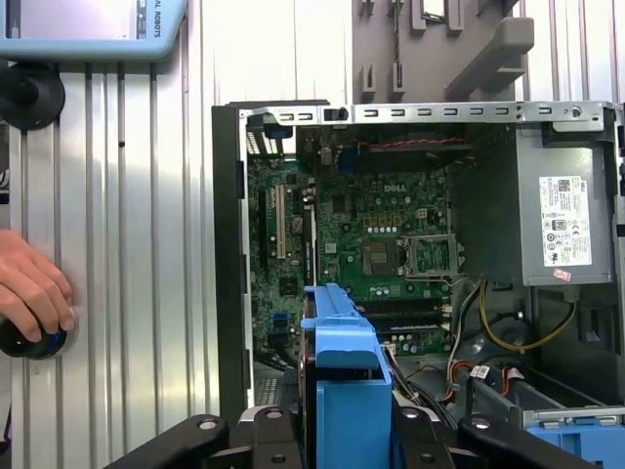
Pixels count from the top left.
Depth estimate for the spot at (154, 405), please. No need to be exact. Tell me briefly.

Estimated at 472 millimetres.

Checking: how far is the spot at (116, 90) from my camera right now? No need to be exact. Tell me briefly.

The spot at (116, 90) sits about 484 millimetres away.

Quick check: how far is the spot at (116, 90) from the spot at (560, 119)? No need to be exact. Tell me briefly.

It comes to 490 millimetres.

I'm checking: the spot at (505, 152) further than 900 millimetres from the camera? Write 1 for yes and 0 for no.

0

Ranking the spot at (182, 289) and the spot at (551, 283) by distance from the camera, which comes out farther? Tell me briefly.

The spot at (182, 289) is the more distant one.

